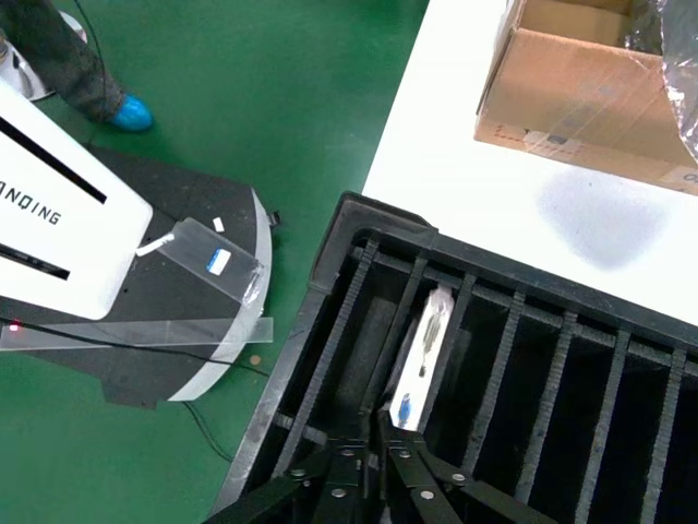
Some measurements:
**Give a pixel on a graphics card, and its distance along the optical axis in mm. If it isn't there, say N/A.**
N/A

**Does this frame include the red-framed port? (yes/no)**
no

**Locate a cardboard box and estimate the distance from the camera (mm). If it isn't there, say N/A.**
[578, 92], 382 millimeters

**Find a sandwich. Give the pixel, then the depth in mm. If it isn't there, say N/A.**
N/A

